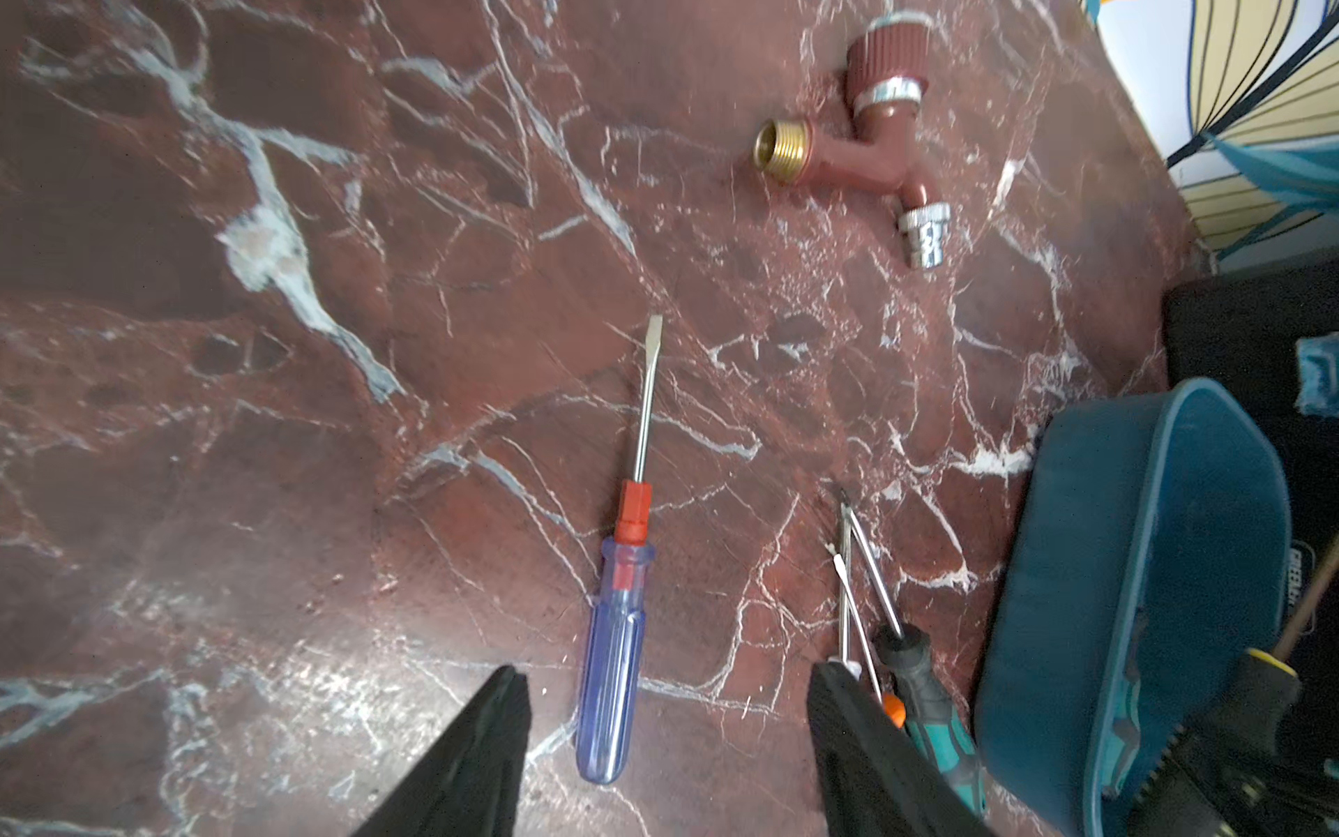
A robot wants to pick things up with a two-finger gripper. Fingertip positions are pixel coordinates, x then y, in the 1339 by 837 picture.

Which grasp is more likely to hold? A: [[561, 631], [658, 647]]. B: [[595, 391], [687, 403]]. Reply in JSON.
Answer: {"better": "A", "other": "slips"}

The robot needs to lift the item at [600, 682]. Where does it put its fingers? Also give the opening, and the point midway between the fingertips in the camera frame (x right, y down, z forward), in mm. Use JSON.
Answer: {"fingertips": [[575, 543], [671, 550]], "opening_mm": 41, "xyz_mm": [-17, 49, 188]}

